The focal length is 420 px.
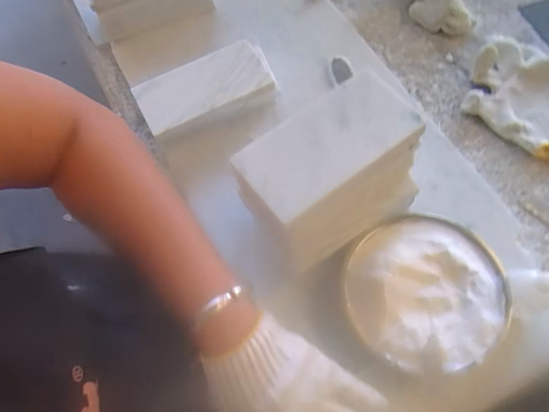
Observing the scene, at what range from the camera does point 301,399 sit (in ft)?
0.987

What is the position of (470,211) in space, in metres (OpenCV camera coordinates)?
(0.215, 0.007, 0.462)

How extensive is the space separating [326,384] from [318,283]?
0.429ft

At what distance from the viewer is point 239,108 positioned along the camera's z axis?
0.489 meters

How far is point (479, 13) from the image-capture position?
0.591 m

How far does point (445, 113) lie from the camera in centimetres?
52.6

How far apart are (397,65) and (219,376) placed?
0.450 meters

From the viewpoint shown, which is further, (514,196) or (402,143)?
(514,196)

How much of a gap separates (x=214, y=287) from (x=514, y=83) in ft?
1.463

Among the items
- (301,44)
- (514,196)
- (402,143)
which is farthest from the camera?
(301,44)

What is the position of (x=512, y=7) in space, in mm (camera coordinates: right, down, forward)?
(330, -273, 595)

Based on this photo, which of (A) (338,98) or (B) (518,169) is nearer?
(A) (338,98)

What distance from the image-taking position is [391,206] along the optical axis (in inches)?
16.23

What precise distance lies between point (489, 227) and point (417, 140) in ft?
0.522

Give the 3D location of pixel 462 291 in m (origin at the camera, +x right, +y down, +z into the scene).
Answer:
(0.175, 0.080, 0.388)

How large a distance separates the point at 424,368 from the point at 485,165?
0.259 metres

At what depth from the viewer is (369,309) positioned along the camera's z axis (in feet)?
1.239

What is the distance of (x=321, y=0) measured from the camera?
23.64 inches

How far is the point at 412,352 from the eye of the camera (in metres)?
0.363

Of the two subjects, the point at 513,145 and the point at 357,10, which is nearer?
the point at 513,145

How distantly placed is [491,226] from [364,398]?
0.790 feet

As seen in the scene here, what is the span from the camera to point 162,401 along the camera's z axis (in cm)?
42.1

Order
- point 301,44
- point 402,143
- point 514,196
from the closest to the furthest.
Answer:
point 402,143, point 514,196, point 301,44
